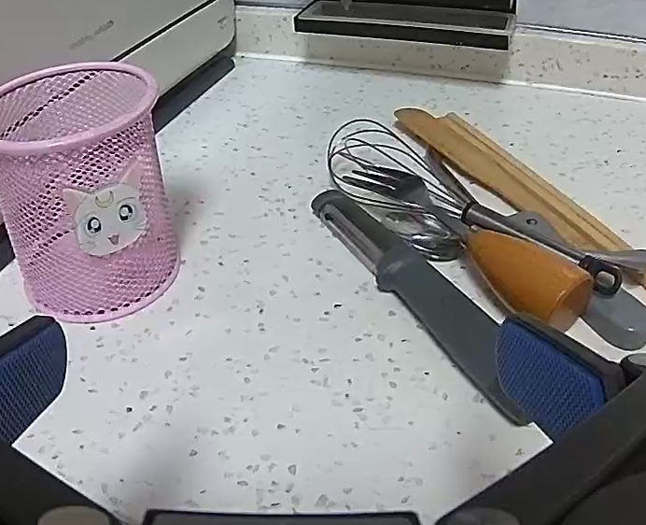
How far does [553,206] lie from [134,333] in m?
0.230

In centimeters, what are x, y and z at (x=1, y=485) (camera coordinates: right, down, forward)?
(-3.5, 2.6, 6.9)

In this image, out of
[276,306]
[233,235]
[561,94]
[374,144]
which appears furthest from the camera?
[561,94]

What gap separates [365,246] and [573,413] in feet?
0.784

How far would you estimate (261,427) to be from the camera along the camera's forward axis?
271 millimetres

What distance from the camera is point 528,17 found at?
493 mm

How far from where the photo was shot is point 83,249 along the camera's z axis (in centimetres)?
29.2

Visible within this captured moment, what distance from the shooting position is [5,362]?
114 mm

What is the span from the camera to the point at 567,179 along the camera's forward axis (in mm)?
403

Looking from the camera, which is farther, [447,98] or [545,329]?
[447,98]

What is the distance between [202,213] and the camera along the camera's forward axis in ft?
1.279

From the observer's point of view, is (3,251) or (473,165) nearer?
(3,251)

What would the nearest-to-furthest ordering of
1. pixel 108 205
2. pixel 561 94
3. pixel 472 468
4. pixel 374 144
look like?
1. pixel 472 468
2. pixel 108 205
3. pixel 374 144
4. pixel 561 94

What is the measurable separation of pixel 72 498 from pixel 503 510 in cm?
4.5

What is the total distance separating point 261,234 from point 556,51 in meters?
0.277

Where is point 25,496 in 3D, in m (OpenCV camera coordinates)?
(-0.031, 0.026, 0.067)

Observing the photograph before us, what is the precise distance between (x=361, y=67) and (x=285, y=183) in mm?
182

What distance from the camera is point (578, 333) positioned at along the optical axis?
0.301 metres

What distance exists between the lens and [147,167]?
0.297 metres

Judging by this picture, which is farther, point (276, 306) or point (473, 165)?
point (473, 165)

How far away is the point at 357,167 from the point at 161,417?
0.211 metres

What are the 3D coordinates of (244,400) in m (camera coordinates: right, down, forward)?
(-0.031, 0.057, 0.281)

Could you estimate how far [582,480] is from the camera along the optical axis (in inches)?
2.86
